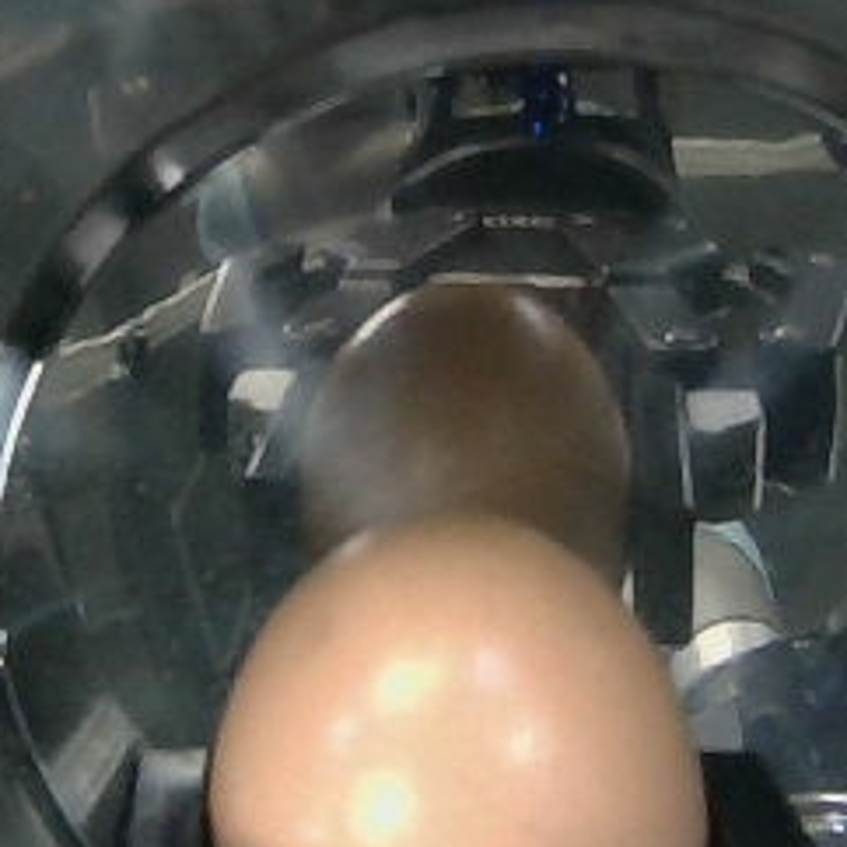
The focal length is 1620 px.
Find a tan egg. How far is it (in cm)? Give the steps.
Position in the image: (456, 771)
Edges: (211, 810), (705, 810)
Size in the image = 705 - 211 = 494 px
Actual size ~ 4.1 cm
Depth = focal length * actual size / size in the image = 1620 * 4.1 / 494 = 13.4 cm
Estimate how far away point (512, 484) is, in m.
0.175
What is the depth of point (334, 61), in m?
0.176
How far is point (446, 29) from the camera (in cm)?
17.4
